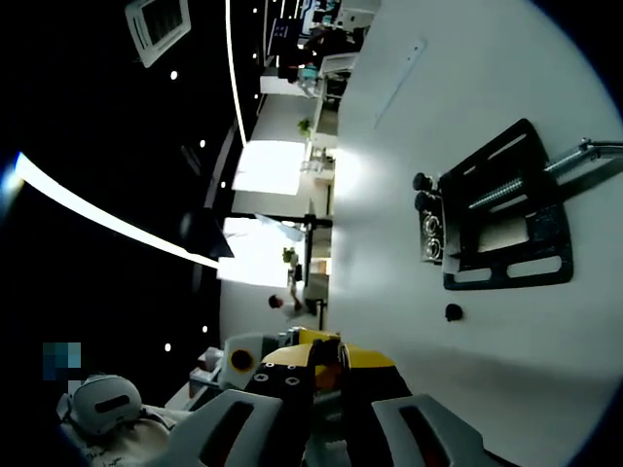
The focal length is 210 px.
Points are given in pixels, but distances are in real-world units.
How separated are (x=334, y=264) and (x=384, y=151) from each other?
0.481 m

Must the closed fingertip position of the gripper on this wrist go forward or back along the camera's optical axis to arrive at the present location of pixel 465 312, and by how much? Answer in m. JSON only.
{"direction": "forward", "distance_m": 0.047}

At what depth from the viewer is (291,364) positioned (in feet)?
0.264

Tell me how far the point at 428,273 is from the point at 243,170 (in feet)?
15.720

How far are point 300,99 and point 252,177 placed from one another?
2.360 meters

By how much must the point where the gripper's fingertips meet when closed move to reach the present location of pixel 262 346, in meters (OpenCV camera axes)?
(-0.068, 0.045, 0.074)

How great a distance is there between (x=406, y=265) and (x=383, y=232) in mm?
115

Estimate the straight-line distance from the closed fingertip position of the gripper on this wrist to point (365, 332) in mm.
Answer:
337

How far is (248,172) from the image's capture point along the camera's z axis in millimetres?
4279

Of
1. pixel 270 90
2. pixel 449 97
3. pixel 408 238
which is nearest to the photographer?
pixel 449 97

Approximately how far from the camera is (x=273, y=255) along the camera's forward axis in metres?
4.176

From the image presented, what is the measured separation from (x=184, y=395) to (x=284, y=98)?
21.598 ft

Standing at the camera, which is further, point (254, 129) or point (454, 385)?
point (254, 129)

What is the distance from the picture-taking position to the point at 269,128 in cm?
416.3

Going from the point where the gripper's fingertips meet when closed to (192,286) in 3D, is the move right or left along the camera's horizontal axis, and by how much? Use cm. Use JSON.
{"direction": "left", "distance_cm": 243.1}

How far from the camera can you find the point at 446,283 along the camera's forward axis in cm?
20.1

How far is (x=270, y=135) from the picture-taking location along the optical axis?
4.172m

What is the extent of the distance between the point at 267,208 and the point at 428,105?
4.391m

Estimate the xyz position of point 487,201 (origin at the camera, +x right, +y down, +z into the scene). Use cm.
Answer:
(13.9, -3.9, 13.0)

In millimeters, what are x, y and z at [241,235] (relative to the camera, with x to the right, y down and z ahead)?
(-1657, -248, 4099)

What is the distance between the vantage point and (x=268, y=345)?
20.4cm

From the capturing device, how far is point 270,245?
4167mm

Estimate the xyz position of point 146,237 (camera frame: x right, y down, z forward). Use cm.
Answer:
(-135.4, -7.7, 118.2)

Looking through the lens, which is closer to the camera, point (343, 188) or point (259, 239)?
point (343, 188)

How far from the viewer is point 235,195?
4.266 meters

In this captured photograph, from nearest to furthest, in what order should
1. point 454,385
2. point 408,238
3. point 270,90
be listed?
1. point 454,385
2. point 408,238
3. point 270,90
